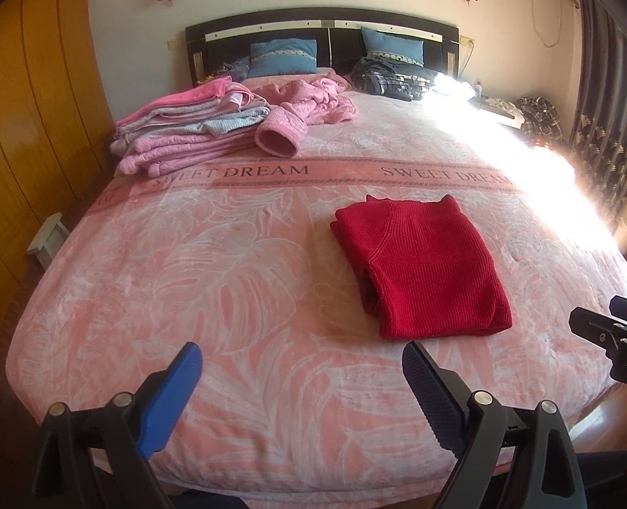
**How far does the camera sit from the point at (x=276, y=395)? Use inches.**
10.2in

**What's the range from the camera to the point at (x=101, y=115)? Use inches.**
56.2in

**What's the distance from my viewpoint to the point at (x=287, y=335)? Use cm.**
31.5cm

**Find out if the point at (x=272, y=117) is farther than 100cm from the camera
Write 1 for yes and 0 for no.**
0

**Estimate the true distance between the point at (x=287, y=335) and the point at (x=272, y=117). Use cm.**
56.8cm

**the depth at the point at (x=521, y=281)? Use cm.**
35.9cm

